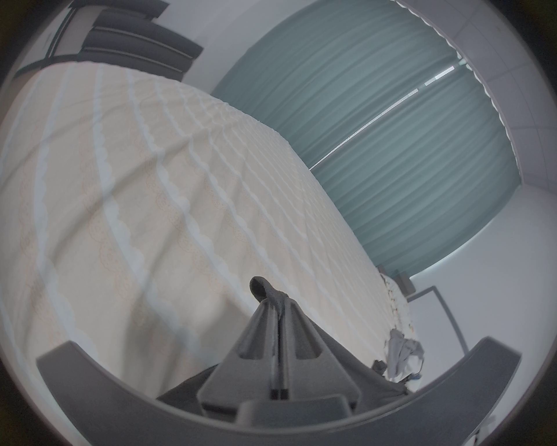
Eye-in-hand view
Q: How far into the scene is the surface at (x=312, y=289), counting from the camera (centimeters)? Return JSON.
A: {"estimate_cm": 28}
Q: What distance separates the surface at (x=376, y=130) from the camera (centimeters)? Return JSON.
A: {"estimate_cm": 110}
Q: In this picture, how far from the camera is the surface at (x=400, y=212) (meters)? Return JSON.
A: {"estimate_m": 1.27}
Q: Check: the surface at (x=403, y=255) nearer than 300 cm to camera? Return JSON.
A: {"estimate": true}
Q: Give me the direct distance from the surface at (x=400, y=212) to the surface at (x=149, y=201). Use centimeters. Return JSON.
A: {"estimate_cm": 182}
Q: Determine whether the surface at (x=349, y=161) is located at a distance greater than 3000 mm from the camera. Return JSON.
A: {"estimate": false}
